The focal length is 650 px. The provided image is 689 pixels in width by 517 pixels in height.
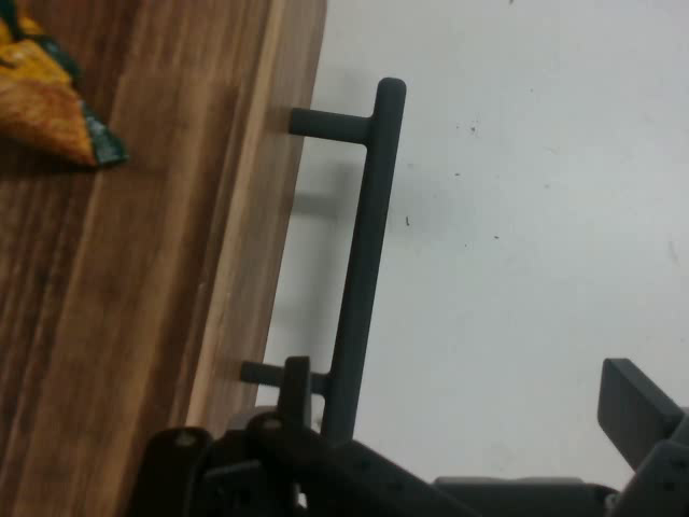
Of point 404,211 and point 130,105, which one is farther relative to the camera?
point 404,211

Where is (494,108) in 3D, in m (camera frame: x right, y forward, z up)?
(0.092, 0.404, 0.093)

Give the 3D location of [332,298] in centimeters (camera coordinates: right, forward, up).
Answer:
(-0.8, 38.1, -2.4)

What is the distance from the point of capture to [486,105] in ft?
1.329

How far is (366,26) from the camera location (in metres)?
0.420

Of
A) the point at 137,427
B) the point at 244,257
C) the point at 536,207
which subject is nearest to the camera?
the point at 137,427

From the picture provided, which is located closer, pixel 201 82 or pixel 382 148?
pixel 201 82

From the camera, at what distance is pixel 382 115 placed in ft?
1.055

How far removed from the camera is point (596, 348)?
36.8cm

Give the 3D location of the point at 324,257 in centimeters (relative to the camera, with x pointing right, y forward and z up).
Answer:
(-1.2, 38.7, 0.0)

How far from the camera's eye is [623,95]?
1.319 feet

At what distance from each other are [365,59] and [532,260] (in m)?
0.163

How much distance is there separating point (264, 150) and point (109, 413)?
11.7 cm

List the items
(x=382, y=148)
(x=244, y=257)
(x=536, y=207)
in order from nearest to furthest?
1. (x=244, y=257)
2. (x=382, y=148)
3. (x=536, y=207)

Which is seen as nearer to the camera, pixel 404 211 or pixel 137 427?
pixel 137 427

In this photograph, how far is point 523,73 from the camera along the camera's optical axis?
16.08 inches

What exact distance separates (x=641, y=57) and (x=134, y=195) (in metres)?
0.324

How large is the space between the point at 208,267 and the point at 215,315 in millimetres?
17

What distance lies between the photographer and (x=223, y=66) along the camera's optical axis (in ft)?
0.831

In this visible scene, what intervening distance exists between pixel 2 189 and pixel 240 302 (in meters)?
0.098

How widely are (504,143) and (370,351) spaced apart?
151mm

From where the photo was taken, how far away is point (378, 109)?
1.061 ft

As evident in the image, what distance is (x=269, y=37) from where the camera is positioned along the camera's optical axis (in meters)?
0.259
